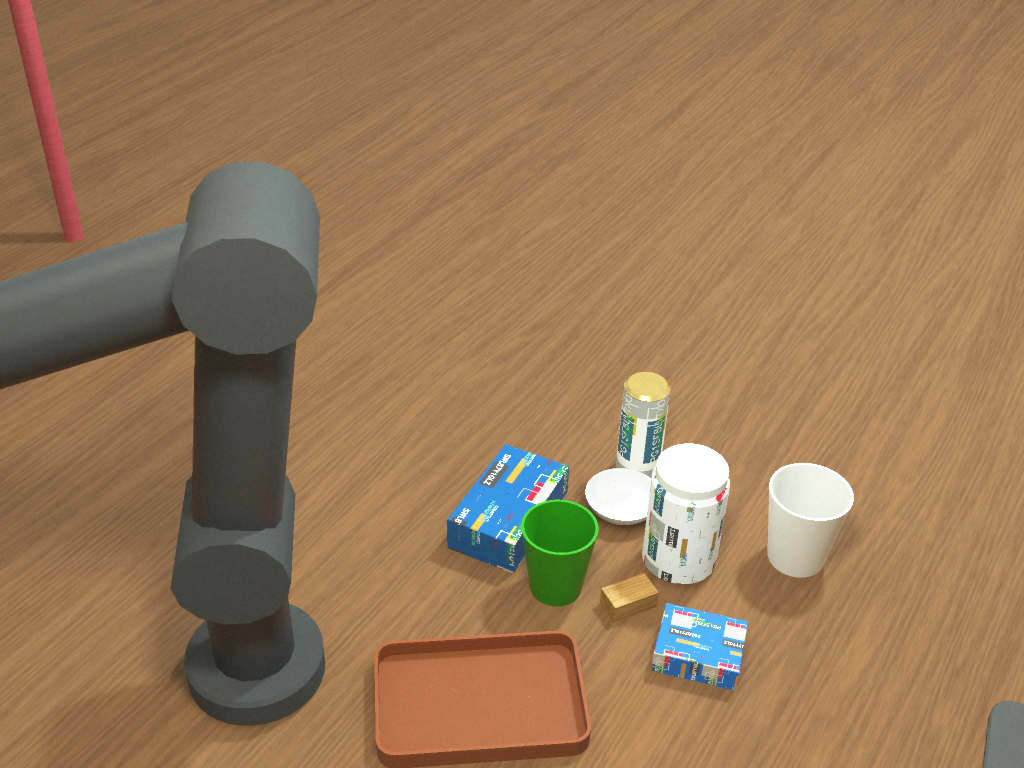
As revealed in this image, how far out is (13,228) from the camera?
74.13 inches

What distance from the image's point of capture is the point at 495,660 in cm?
125.5

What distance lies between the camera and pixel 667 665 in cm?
124.0

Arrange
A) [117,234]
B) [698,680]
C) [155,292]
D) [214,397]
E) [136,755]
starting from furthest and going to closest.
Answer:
1. [117,234]
2. [698,680]
3. [136,755]
4. [214,397]
5. [155,292]

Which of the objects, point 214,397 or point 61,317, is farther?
point 214,397

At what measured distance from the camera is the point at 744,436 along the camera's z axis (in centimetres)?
154.1

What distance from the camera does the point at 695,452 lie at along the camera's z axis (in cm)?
130.2

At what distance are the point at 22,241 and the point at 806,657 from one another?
1.291 m

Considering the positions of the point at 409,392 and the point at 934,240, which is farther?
the point at 934,240

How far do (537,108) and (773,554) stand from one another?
114.7 centimetres

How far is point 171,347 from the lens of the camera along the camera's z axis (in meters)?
1.658

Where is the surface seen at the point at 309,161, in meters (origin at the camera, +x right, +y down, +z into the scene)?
(-0.339, -0.373, 2.069)

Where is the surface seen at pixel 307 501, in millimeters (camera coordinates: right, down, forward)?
(-237, 136, 1433)

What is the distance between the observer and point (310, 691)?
1.207 meters

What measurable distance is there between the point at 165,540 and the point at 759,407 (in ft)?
2.459

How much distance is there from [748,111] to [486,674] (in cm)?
136.3

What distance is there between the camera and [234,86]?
2286 mm
